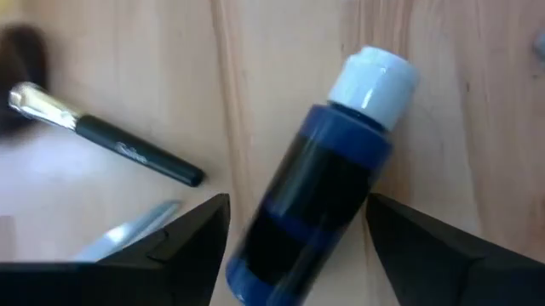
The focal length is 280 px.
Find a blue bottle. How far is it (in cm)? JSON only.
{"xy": [337, 153], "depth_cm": 8.6}
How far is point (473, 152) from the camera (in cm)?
11.1
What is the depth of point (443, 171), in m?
0.113
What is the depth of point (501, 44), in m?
0.109
